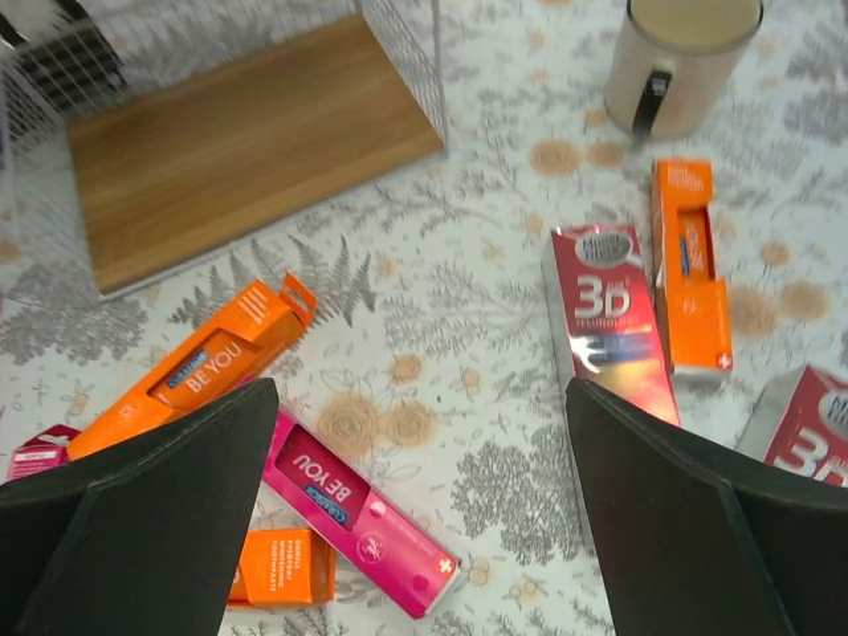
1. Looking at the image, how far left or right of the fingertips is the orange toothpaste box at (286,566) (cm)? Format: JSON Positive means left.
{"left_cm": 7.3}
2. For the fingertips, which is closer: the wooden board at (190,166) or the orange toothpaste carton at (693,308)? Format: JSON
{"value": "orange toothpaste carton"}
